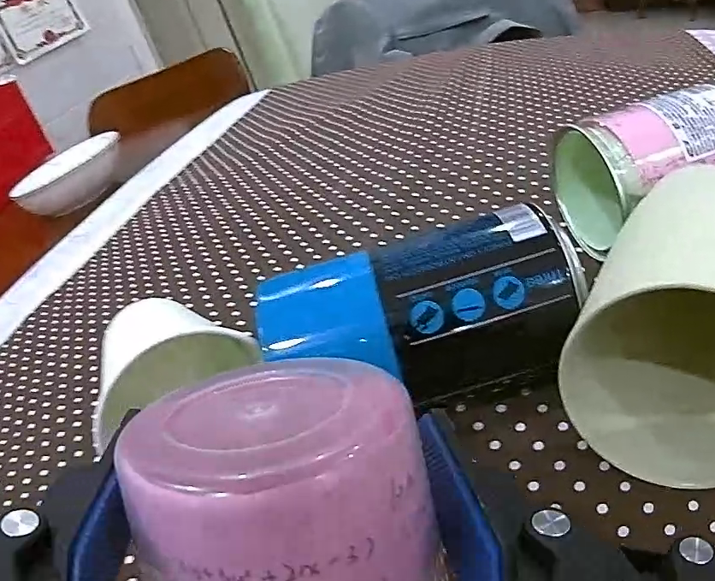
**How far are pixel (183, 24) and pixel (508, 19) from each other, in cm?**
183.3

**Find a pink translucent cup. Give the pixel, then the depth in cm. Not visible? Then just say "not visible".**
(289, 556), 7.6 centimetres

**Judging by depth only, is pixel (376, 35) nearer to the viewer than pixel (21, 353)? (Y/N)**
N

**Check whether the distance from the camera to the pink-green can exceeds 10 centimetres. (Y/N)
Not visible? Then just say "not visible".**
Y

